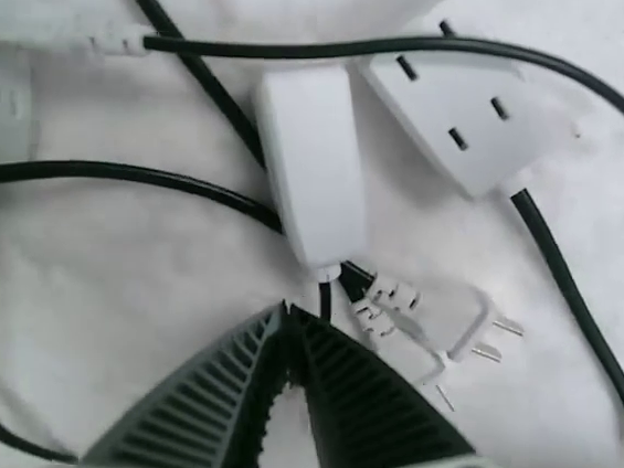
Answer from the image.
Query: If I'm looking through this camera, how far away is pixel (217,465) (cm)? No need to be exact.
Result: 8
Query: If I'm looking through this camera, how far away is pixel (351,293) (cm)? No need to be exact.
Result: 15
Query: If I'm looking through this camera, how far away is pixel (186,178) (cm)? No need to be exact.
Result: 13
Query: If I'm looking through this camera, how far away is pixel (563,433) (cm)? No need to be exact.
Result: 18
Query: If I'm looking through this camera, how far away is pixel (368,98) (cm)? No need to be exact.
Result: 12
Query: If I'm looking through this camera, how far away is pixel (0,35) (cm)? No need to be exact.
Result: 11
